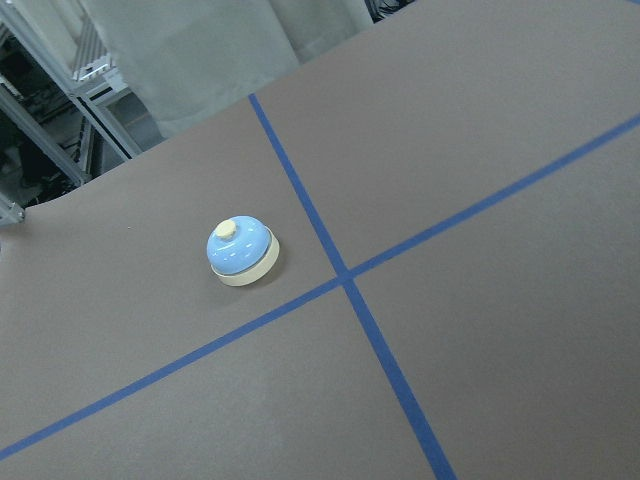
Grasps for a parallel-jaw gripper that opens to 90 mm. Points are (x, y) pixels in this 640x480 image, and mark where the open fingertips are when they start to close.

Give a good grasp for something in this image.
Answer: [[204, 274], [282, 230]]

